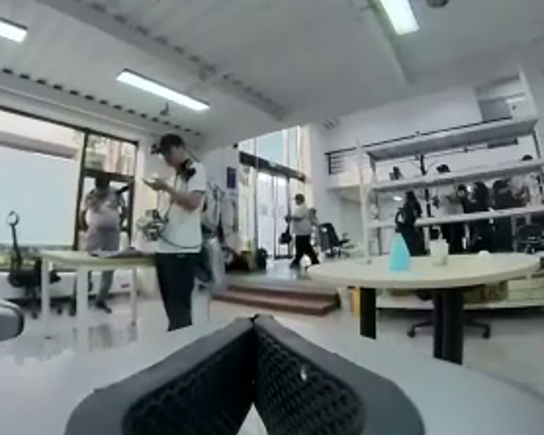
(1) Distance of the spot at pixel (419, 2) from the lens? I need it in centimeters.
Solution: It's about 217.6 cm away.
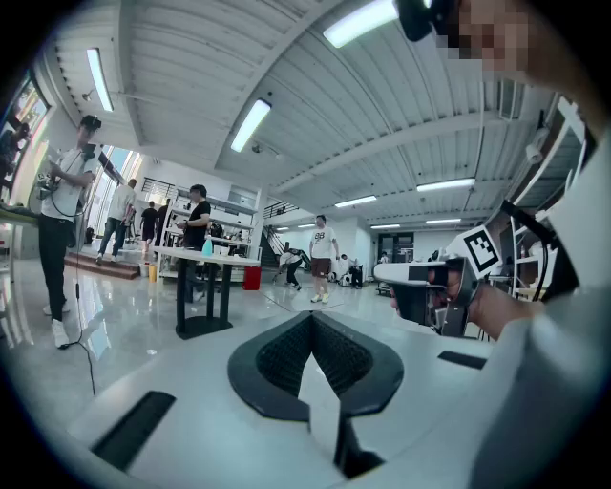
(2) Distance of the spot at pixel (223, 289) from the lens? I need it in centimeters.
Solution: It's about 113.7 cm away.
